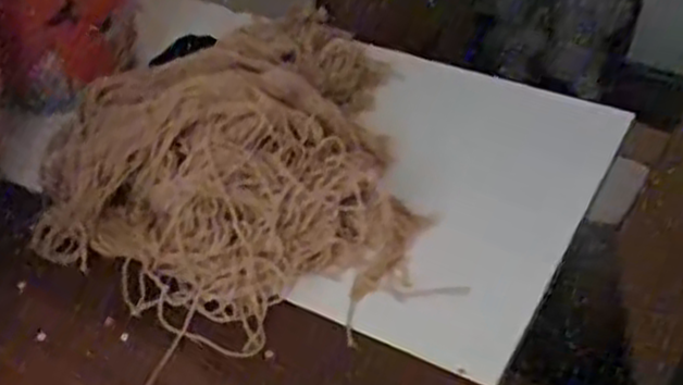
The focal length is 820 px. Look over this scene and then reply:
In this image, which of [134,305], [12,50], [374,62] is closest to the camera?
[134,305]

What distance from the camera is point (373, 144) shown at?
674 mm

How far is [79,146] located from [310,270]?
19.2cm

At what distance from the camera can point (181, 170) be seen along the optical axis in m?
0.54

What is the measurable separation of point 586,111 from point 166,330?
0.45 metres

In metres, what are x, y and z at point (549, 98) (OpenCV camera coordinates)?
(0.188, -0.085, 0.769)

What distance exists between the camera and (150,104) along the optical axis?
0.58m

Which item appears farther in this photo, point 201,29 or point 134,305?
point 201,29

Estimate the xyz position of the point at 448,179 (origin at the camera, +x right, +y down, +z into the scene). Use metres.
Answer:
(0.093, -0.011, 0.734)

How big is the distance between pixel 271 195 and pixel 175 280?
0.279 feet

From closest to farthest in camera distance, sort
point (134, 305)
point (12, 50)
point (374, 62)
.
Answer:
point (134, 305)
point (12, 50)
point (374, 62)

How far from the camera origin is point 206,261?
1.759 ft

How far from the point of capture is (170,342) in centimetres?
51.1

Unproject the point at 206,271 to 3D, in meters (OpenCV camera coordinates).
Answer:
(-0.089, 0.052, 0.536)

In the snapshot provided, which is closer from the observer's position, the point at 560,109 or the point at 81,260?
the point at 81,260

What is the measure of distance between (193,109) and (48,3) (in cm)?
16.5

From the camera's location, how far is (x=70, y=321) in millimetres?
520

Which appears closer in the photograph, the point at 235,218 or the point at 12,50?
the point at 235,218

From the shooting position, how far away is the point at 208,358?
510 millimetres

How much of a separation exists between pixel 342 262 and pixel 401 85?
0.25m

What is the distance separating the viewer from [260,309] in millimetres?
533

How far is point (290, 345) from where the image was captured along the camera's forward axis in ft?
1.70
